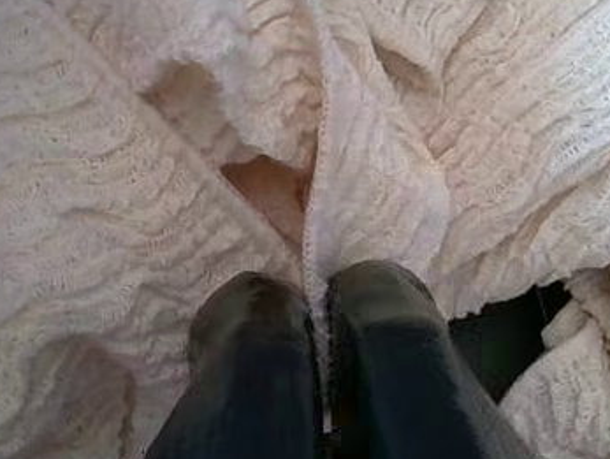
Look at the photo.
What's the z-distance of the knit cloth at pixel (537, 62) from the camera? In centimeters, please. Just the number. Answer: 10.6
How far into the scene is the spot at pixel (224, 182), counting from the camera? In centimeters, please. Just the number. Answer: 9.4
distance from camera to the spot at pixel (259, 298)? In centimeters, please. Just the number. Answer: 8.2
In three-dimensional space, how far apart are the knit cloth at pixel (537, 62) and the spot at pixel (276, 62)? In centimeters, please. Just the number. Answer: 4.0
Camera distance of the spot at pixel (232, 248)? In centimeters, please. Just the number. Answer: 9.3
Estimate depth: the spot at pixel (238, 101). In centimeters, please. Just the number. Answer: 9.2
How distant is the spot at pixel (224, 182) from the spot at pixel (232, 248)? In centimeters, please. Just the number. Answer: 0.9
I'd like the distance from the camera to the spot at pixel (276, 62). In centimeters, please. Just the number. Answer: 9.3
